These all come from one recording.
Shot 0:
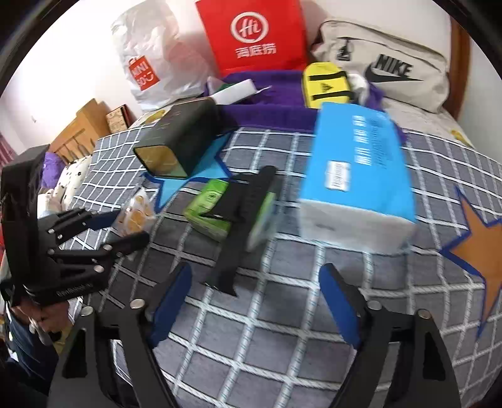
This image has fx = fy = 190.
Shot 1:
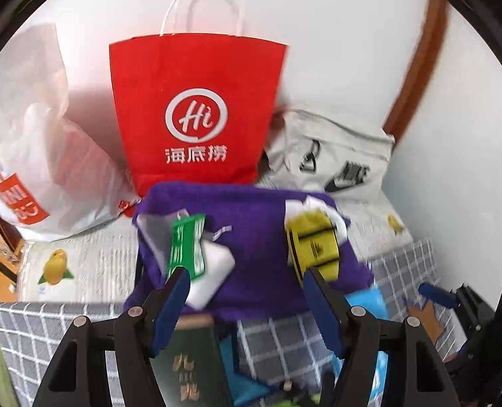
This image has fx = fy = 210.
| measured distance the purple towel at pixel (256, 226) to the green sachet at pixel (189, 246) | 13cm |
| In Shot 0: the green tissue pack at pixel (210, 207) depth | 17cm |
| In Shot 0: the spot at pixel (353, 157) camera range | 13cm |
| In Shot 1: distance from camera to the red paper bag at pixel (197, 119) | 26cm |
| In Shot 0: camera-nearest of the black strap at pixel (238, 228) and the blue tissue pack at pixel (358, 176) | the blue tissue pack |
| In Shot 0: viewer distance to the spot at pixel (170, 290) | 8cm |
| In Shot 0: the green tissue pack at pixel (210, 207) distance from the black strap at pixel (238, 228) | 4cm |
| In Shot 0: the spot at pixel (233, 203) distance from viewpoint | 16cm |
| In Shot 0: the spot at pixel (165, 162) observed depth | 22cm |
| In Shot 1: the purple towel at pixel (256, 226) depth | 34cm |
